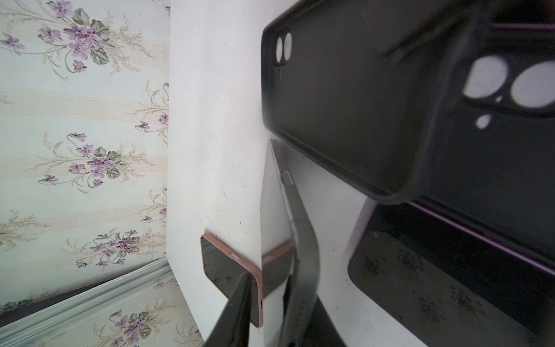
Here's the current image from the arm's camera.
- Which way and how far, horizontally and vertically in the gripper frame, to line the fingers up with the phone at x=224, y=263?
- Left by 7.1 centimetres, then down by 14.9 centimetres.
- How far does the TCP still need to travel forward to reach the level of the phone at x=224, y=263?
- 13.2 centimetres.
